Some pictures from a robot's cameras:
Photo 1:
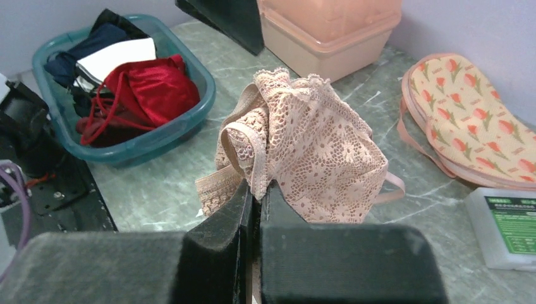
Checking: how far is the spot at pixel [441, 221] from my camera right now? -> Around 0.411 m
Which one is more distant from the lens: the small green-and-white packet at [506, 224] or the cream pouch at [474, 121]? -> The cream pouch
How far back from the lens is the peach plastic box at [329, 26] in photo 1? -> Around 0.453 m
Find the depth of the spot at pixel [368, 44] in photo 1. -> Around 0.542 m
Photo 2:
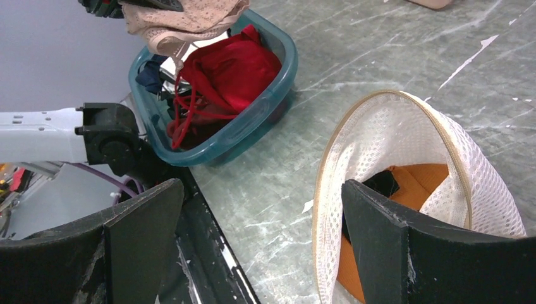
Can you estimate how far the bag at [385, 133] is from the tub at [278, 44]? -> Around 0.238 m
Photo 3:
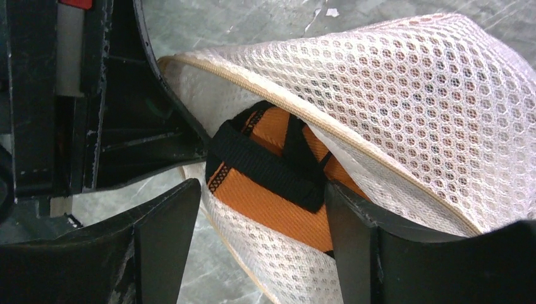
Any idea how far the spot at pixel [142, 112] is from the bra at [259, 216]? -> Around 0.076 m
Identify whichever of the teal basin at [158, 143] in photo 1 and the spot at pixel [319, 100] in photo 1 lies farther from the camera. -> The teal basin at [158, 143] in photo 1
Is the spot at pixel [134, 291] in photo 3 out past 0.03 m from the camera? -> Yes
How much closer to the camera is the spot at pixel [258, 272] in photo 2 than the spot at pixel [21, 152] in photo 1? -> 0.059 m
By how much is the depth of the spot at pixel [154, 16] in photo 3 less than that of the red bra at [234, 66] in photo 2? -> 0.163 m
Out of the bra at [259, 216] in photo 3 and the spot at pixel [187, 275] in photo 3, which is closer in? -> The bra at [259, 216] in photo 3
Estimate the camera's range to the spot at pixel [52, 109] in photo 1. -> Around 0.430 m
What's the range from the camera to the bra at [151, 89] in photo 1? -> Around 0.441 m
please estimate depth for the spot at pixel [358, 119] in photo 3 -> Around 0.117 m
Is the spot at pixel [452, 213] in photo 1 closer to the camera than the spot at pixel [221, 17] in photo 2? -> No
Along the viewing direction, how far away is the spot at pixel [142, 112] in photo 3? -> Around 0.131 m
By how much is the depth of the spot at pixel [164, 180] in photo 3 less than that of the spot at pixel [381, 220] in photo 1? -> 0.195 m
